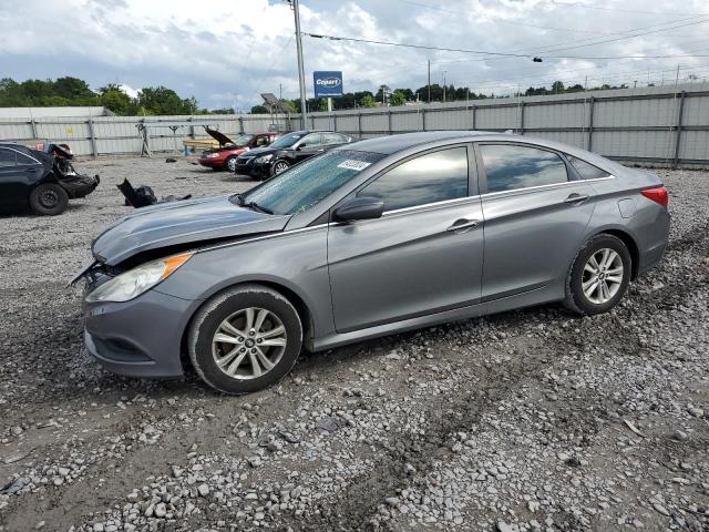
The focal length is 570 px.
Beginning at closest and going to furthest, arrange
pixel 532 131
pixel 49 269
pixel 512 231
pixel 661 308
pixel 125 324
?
pixel 125 324, pixel 512 231, pixel 661 308, pixel 49 269, pixel 532 131

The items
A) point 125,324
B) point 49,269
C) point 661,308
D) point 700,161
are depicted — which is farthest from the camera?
point 700,161

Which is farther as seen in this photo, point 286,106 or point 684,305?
point 286,106

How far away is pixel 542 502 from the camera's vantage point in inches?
102

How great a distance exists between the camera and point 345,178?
13.0 feet

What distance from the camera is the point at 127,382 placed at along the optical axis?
384 centimetres

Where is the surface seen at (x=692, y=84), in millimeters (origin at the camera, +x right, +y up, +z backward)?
(9647, 5163, -16172)

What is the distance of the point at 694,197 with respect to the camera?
1091cm

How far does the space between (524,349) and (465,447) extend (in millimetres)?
1452

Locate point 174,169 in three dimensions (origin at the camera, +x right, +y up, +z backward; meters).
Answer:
(-7.67, 4.13, -24.17)

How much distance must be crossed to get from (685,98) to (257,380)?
17143mm

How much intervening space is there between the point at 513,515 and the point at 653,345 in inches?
93.3

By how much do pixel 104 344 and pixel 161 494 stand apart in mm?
1211

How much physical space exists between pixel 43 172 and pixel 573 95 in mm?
16379

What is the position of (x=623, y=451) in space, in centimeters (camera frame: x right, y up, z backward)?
(141, -97, -297)

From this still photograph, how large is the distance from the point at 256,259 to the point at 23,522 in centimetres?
175

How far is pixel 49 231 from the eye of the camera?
387 inches

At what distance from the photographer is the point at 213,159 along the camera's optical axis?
2111 cm

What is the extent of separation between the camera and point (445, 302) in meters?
4.06

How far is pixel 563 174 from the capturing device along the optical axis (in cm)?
459

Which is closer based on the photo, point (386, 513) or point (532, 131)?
point (386, 513)

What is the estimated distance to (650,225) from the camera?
488 centimetres

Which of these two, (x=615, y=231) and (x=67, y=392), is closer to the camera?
(x=67, y=392)
